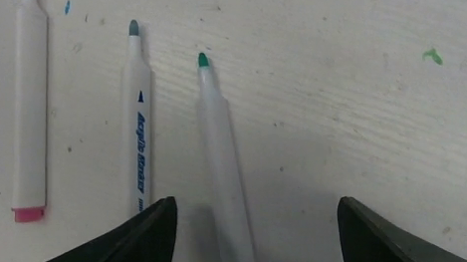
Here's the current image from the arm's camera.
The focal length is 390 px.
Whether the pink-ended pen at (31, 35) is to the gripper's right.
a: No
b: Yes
a

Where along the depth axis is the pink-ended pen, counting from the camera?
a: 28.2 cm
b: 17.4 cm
b

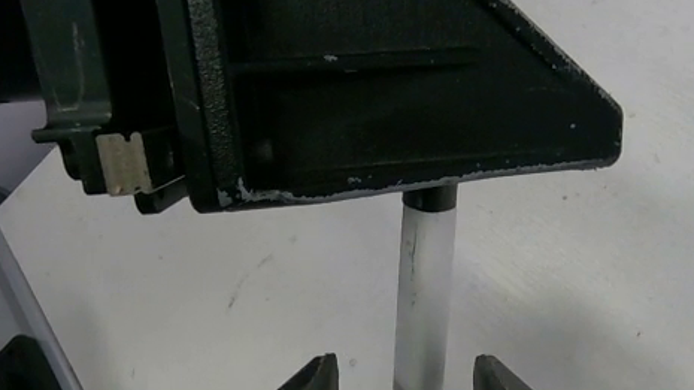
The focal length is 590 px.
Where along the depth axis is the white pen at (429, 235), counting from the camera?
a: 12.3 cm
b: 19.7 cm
a

